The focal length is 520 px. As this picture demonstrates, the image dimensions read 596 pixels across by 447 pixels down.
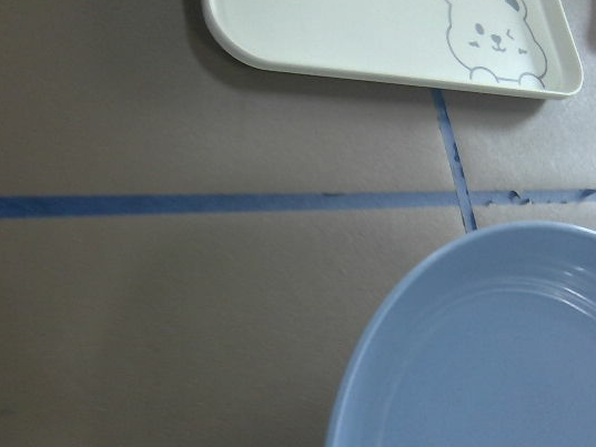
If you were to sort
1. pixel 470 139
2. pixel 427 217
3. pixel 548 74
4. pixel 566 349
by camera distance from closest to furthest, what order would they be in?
pixel 566 349, pixel 427 217, pixel 470 139, pixel 548 74

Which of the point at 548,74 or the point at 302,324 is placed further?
the point at 548,74

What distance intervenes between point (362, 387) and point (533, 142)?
0.274 m

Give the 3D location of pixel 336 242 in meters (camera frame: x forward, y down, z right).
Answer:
(0.278, 0.010, 0.021)

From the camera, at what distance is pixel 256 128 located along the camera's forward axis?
27.7cm

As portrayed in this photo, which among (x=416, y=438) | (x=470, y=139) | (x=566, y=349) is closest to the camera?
(x=416, y=438)

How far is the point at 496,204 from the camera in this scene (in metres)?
0.342

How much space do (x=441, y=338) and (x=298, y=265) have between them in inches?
3.51

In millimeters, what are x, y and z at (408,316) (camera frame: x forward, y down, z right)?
(186, 34, 40)

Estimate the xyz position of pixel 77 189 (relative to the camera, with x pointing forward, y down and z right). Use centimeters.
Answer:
(22.5, -1.5, -9.7)

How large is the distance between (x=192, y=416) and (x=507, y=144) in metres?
0.277

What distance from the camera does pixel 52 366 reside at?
0.200 metres

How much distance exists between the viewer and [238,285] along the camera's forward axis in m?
0.245

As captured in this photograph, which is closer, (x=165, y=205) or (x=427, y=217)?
(x=165, y=205)

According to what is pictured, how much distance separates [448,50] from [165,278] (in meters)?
0.255

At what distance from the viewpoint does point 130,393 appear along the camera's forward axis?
210mm

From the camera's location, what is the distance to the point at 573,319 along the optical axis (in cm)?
21.5

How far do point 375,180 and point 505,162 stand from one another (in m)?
0.112

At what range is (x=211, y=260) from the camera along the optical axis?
0.243 m

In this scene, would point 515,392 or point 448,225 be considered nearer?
point 515,392

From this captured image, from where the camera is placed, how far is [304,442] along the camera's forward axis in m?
0.237

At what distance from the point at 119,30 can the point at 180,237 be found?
4.33 inches

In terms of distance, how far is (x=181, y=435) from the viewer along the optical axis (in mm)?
214
